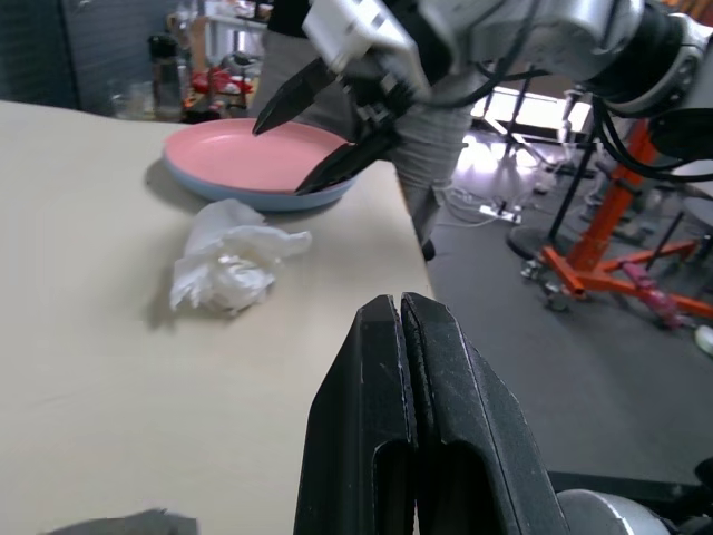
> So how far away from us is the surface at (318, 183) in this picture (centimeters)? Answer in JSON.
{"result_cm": 31.8}
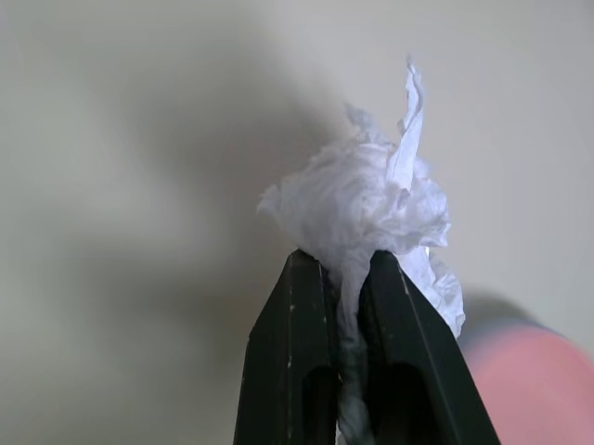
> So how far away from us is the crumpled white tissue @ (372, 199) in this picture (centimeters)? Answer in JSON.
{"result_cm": 8.0}
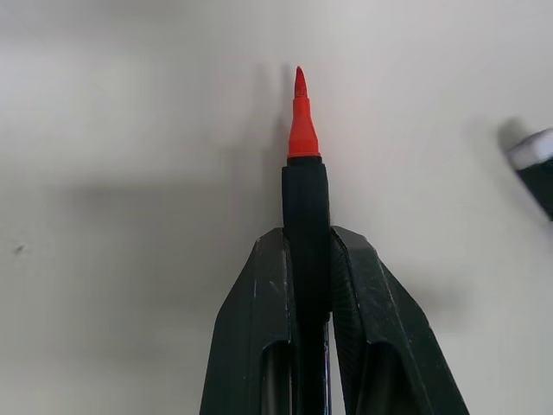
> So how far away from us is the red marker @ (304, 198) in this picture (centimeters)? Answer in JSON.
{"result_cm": 9.3}
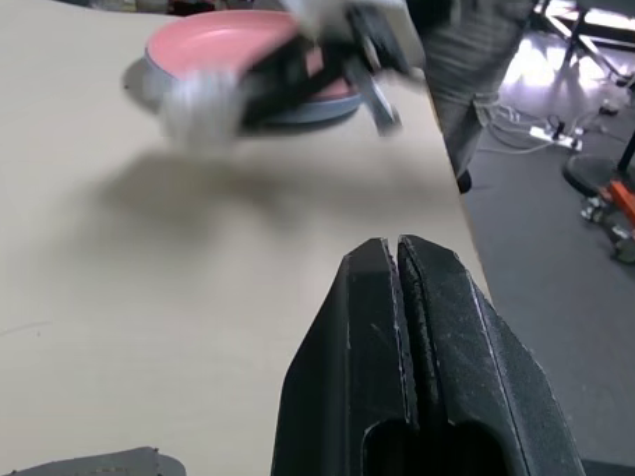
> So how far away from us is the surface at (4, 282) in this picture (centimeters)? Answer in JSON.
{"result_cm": 24.8}
